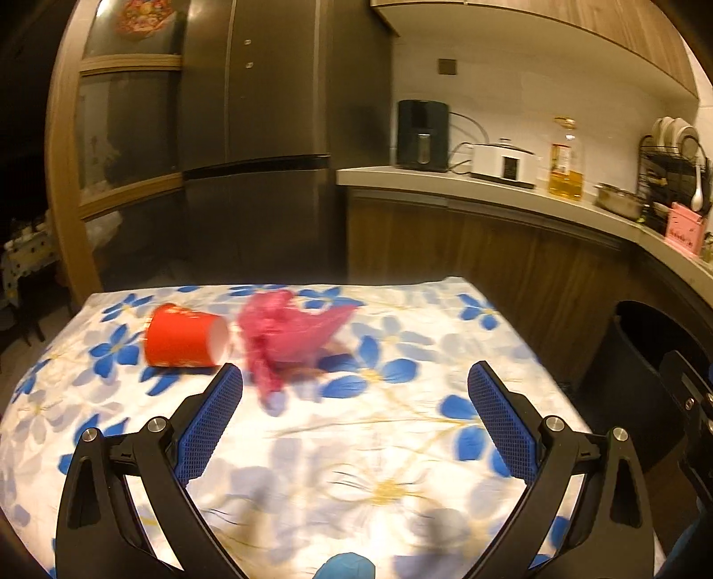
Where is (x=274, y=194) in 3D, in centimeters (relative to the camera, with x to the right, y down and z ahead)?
(-25.1, -30.3, 80.0)

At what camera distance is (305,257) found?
0.86 m

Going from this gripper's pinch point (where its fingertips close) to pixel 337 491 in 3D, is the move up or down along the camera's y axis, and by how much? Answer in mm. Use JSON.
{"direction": "down", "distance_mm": 103}

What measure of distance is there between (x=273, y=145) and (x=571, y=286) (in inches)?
39.73

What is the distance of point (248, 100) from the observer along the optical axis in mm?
678

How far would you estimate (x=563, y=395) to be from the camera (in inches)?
9.29

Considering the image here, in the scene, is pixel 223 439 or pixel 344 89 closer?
pixel 223 439

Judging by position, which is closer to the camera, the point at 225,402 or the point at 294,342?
the point at 225,402

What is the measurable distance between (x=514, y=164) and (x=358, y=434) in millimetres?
977

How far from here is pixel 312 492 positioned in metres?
0.15

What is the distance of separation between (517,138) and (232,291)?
128.4 cm

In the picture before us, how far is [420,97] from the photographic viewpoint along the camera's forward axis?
3.431 feet

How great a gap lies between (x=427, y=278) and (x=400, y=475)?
74.7 centimetres

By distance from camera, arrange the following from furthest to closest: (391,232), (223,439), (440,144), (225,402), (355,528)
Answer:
(440,144), (391,232), (223,439), (355,528), (225,402)

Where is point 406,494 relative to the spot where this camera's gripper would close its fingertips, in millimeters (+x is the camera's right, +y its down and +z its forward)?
(36, 105, 19)

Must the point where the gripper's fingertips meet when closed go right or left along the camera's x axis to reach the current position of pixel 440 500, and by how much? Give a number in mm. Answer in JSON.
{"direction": "right", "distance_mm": 60}

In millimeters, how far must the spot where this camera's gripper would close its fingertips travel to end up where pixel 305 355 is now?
118

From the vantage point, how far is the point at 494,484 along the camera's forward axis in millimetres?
150

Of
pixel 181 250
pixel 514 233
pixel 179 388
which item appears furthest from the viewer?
pixel 181 250

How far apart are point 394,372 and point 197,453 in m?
0.22

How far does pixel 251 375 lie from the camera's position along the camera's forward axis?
9.85 inches

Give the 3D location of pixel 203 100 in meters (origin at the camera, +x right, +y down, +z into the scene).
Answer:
(-0.575, -0.727, 0.741)

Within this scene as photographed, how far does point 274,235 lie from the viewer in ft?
2.86

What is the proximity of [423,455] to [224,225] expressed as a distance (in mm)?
1018

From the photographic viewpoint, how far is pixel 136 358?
24.9 cm

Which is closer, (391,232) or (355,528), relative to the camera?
(355,528)

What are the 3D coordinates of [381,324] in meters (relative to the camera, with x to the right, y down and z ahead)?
(0.034, 0.042, 0.350)
